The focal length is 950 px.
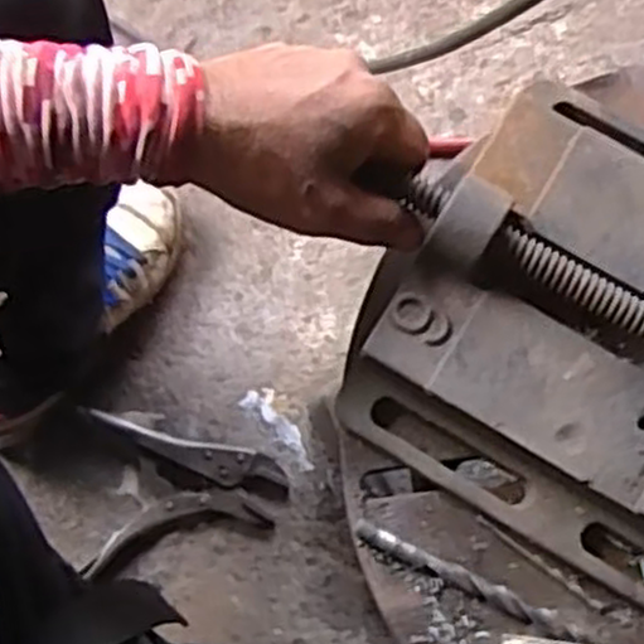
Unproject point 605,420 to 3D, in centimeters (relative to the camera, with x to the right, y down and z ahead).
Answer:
(12.8, 4.5, 43.3)

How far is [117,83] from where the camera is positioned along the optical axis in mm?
380

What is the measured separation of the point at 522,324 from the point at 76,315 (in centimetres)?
38.6

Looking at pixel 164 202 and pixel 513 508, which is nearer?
pixel 513 508

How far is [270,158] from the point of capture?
39.6cm

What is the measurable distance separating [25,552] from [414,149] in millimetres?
275

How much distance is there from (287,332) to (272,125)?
1.679 ft

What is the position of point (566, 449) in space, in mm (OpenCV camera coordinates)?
(110, 58, 429)

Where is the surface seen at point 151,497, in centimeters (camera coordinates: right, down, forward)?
(-15.6, 16.0, 85.1)

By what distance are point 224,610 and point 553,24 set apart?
653 millimetres

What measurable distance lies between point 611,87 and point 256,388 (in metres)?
0.47

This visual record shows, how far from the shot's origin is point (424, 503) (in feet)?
1.51

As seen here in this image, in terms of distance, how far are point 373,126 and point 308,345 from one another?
496 millimetres

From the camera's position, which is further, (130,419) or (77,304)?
(130,419)

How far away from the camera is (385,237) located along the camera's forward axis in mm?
440

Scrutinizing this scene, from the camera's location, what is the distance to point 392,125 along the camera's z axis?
0.42 m

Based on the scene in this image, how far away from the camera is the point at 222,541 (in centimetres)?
85.0

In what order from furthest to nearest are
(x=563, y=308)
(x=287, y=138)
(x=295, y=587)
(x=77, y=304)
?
(x=295, y=587)
(x=77, y=304)
(x=563, y=308)
(x=287, y=138)

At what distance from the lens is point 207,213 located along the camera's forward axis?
91.7 cm

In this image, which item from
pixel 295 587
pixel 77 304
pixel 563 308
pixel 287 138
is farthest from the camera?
pixel 295 587

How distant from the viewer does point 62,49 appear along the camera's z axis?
0.39 m

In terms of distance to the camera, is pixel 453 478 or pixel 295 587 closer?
pixel 453 478

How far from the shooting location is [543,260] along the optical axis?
1.426ft
